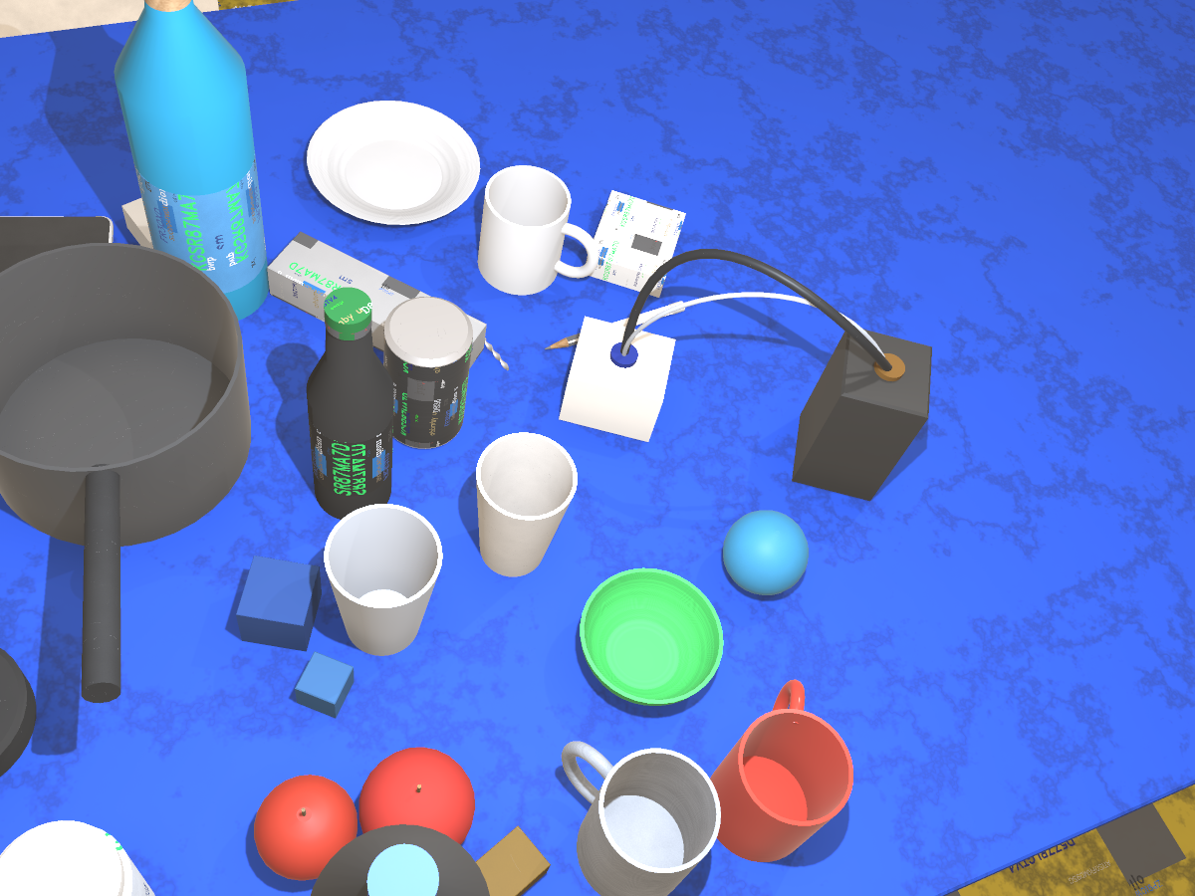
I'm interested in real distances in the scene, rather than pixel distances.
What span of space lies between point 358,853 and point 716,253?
0.495 m

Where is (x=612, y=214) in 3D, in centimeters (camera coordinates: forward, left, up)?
(111.8, -1.4, 21.7)

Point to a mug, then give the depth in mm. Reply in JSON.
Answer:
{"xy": [783, 780], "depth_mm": 879}

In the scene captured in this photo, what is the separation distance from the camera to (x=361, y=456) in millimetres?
862

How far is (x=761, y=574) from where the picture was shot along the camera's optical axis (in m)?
0.915

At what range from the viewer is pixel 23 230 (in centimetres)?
102.8

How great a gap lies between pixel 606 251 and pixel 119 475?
476mm

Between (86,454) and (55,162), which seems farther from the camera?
(55,162)

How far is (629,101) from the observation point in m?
1.244

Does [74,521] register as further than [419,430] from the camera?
No

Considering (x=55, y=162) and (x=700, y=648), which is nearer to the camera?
(x=700, y=648)

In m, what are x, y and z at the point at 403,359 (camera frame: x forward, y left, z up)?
(0.885, 0.142, 0.065)

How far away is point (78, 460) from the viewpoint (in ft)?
3.040

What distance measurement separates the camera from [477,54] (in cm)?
124.6

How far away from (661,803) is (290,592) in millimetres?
302

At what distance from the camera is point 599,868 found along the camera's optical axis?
0.784 meters

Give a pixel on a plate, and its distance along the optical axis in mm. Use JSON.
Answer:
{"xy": [393, 162], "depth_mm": 1142}

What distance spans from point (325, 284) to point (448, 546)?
0.251 meters

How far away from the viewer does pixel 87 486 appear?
79.8 centimetres
